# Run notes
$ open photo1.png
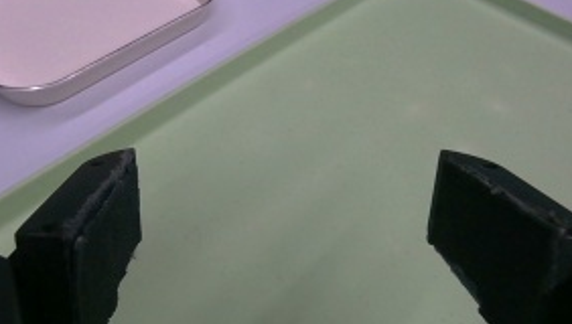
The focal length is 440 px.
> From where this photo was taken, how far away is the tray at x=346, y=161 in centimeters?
Roughly 22.6 centimeters
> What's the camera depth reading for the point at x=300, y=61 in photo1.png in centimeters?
Roughly 26.7 centimeters
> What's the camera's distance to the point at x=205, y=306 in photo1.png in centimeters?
Roughly 17.2 centimeters
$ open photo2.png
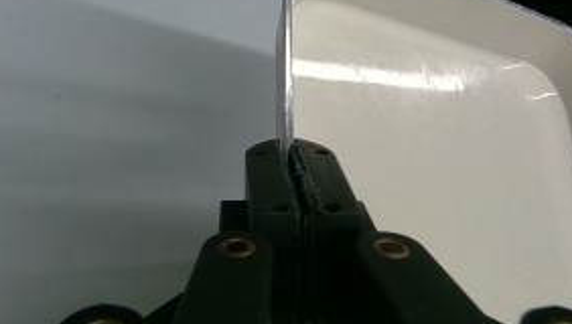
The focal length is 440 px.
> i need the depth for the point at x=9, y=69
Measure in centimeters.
Roughly 18.0 centimeters
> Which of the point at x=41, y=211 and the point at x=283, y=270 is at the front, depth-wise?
The point at x=283, y=270
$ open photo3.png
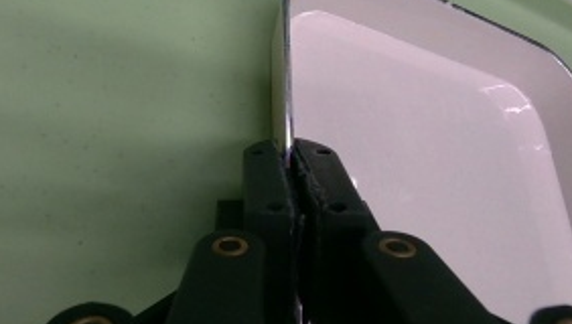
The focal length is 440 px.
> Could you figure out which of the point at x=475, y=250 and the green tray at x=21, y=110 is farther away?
The point at x=475, y=250
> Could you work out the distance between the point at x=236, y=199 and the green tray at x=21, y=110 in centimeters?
Roughly 5.5 centimeters
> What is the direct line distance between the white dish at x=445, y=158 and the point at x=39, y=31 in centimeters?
Roughly 13.9 centimeters
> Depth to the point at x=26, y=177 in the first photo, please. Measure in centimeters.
Roughly 17.8 centimeters
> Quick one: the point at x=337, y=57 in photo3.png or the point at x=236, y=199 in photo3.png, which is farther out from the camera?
The point at x=337, y=57 in photo3.png
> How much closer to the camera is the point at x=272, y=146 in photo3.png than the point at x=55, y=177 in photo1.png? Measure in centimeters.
8.4 centimeters
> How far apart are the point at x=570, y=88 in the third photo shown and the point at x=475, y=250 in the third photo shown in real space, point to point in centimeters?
Roughly 9.3 centimeters
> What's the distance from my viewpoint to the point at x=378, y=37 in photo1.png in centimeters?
Roughly 29.3 centimeters
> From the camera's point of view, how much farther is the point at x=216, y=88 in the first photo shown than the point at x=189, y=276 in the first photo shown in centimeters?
Roughly 6.0 centimeters
